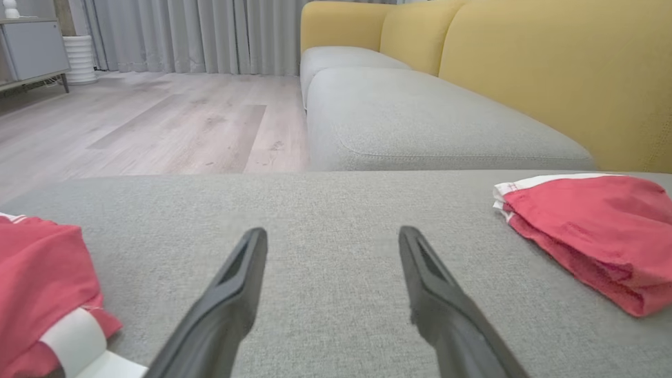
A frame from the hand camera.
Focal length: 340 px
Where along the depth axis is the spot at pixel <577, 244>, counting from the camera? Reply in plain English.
It's about 24 cm away.
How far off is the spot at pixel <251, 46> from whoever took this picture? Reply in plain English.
Roughly 343 cm from the viewpoint.
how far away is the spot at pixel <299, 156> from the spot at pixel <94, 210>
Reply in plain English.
About 120 cm.
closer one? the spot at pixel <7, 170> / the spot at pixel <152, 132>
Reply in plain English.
The spot at pixel <7, 170> is closer.
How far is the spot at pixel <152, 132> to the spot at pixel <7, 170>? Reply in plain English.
Roughly 62 cm.
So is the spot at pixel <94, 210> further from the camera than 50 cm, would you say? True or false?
False.
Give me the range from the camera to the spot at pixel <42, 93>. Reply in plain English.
239 cm, roughly.
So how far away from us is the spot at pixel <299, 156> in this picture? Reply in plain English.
About 151 cm from the camera.
